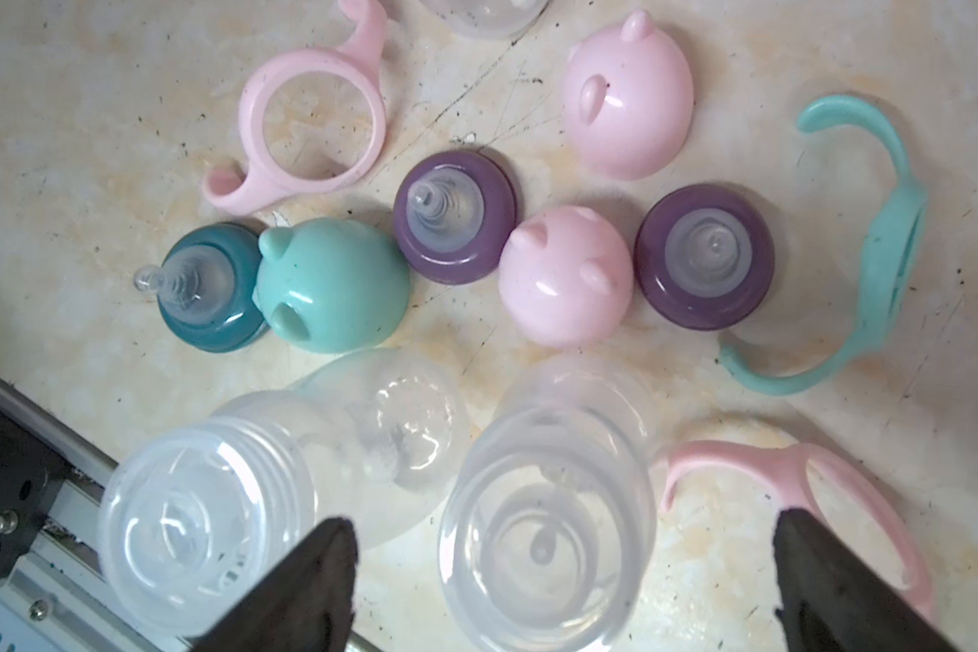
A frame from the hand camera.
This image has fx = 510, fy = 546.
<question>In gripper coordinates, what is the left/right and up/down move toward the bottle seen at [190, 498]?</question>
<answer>99 mm to the left, then 22 mm down</answer>
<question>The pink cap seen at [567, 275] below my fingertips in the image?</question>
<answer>no</answer>
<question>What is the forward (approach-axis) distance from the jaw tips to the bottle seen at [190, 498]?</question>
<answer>31 mm</answer>
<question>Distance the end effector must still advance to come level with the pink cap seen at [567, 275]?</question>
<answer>134 mm</answer>
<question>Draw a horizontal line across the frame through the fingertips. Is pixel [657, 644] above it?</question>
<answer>no</answer>
